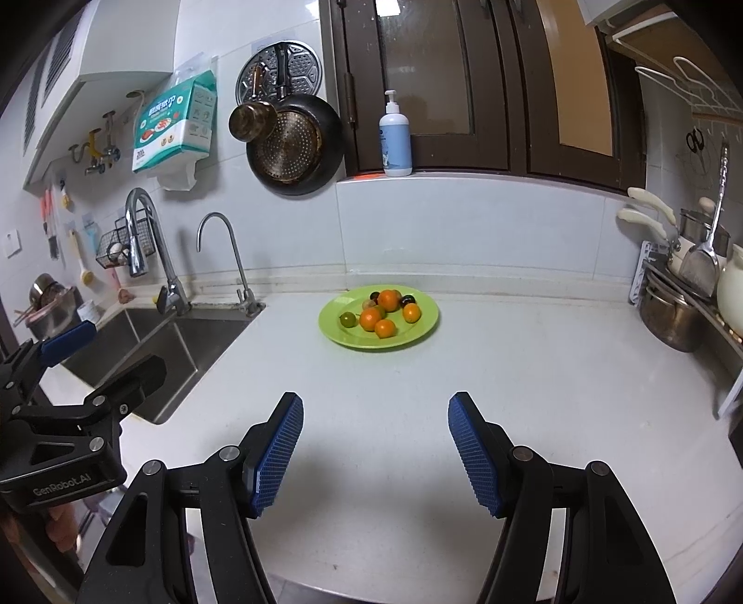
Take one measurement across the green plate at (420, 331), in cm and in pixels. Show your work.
Physical span ≈ 21.8 cm
Edges: (318, 324), (439, 311)
Span in pixels = sqrt((439 - 318)^2 + (324 - 311)^2) = 122 px
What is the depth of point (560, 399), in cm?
32.0
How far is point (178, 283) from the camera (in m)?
0.652
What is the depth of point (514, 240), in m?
0.525
